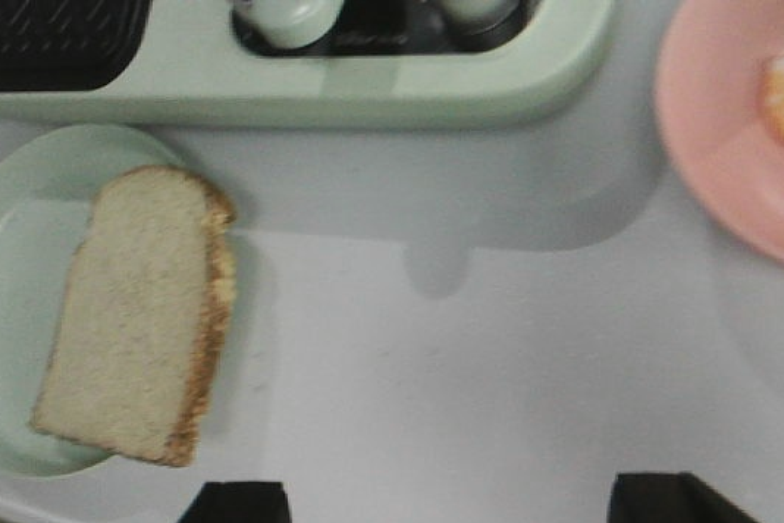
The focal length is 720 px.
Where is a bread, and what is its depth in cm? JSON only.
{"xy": [150, 278], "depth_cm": 33.9}
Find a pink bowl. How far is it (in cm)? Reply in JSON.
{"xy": [745, 175], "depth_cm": 26.9}
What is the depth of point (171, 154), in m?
0.35
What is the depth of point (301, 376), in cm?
33.4
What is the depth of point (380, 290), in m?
0.33
